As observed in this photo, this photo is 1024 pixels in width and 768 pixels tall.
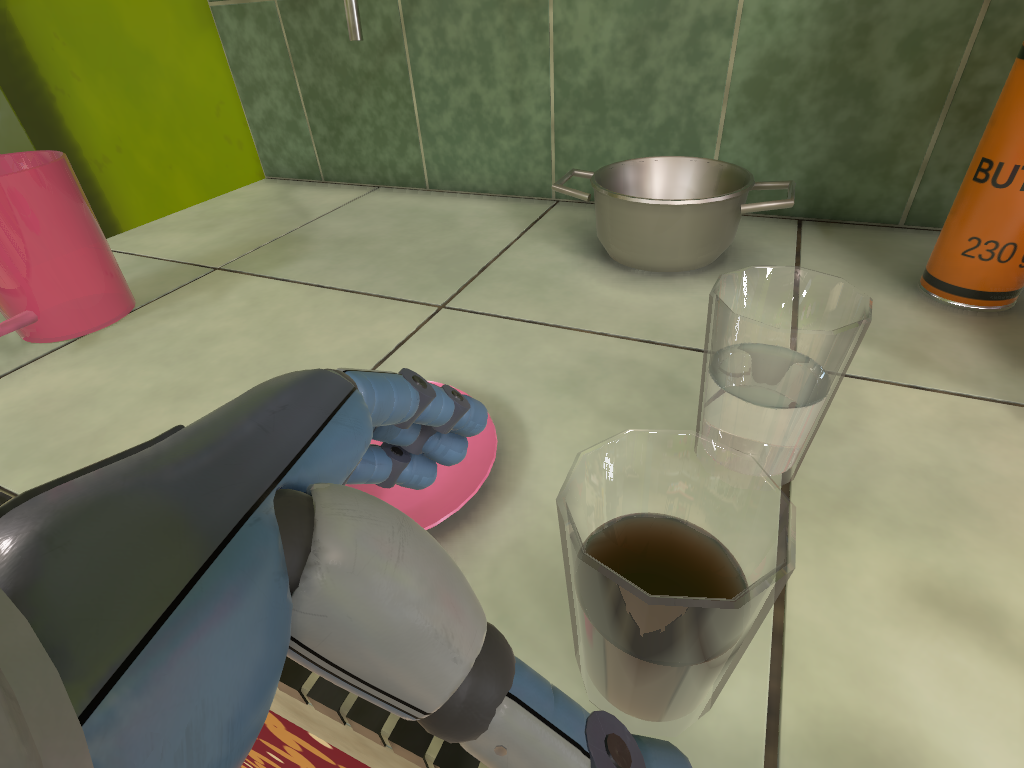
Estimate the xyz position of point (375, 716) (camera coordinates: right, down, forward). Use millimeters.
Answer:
(-55, 133, 211)

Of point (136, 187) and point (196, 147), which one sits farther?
point (136, 187)

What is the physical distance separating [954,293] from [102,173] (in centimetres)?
143.0

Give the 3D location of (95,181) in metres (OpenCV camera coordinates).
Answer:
(-0.886, -0.431, 1.122)

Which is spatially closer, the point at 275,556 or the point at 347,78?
the point at 275,556

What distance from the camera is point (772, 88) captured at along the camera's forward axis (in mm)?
549

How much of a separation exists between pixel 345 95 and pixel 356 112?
26 millimetres

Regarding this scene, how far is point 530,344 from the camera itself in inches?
16.83

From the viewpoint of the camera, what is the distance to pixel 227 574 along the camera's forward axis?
60mm

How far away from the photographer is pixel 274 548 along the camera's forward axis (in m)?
0.068

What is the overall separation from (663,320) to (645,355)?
57mm

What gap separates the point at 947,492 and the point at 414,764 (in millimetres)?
298

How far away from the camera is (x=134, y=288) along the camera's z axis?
0.566 meters

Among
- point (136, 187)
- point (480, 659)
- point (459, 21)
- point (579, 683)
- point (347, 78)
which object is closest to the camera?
point (480, 659)

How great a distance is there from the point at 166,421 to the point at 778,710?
1.318ft

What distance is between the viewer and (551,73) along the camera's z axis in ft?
2.062

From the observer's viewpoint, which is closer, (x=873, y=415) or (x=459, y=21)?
(x=873, y=415)

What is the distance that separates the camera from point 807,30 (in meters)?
0.512

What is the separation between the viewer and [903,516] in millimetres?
273

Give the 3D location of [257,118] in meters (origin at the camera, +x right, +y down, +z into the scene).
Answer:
(-0.407, -0.424, 0.843)

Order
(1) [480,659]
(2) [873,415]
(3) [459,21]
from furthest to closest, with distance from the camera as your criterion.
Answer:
(3) [459,21] → (2) [873,415] → (1) [480,659]

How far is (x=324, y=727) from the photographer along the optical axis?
24.7cm

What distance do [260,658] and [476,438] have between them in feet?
0.852
